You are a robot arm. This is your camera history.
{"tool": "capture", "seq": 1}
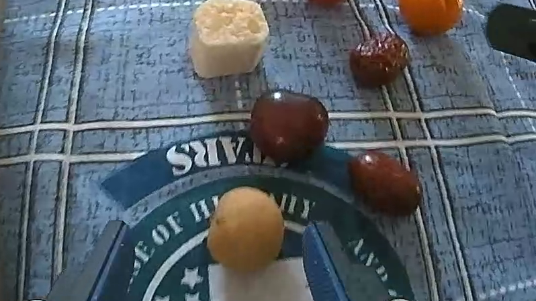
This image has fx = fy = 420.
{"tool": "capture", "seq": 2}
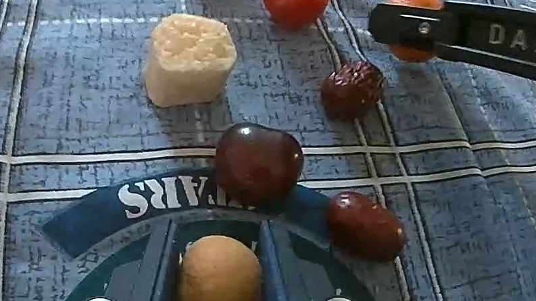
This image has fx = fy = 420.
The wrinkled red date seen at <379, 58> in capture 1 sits 17 centimeters from the camera.
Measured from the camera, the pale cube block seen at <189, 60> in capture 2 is 14 centimeters away.
